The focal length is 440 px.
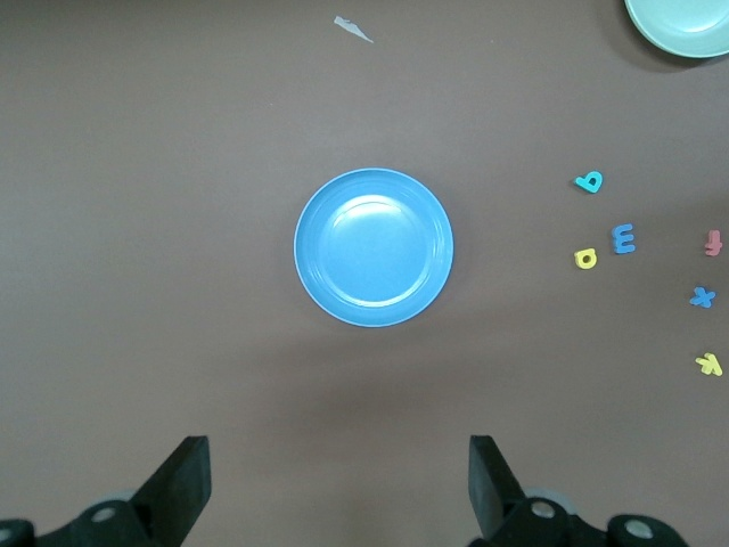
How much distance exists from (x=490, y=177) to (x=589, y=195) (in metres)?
0.131

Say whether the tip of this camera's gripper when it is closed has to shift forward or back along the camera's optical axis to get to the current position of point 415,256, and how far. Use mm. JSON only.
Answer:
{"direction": "forward", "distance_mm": 401}

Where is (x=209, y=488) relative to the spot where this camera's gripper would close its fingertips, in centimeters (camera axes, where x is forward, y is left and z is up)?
(-1.2, 4.5, -1.1)

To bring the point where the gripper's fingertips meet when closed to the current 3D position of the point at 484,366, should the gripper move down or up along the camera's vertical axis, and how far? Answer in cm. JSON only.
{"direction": "down", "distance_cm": 5.5}

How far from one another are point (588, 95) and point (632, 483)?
0.528m

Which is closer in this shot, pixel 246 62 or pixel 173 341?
pixel 246 62

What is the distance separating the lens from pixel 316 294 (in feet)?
1.824

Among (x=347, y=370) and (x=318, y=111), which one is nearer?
(x=318, y=111)

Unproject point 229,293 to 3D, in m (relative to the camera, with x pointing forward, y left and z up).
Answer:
(0.577, 0.181, -0.020)

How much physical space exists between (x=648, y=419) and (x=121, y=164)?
0.777 m

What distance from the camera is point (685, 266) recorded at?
1.890 feet

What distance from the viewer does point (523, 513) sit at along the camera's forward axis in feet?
0.341

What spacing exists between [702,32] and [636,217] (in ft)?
0.749

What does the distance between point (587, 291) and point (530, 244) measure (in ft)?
0.326

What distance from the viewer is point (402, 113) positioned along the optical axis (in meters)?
0.553

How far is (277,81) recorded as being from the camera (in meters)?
0.547

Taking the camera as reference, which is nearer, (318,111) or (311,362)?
(318,111)

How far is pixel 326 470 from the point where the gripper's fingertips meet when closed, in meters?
0.486

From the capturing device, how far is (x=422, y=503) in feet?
2.002

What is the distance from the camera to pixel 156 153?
55.6 cm

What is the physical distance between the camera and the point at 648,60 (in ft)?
1.792

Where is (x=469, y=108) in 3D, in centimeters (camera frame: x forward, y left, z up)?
(55.3, -12.8, 21.3)

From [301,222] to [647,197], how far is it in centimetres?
44.6

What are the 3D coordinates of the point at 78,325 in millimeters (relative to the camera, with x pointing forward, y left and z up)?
(580, 385, -62)

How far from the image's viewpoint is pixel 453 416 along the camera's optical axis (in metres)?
0.596
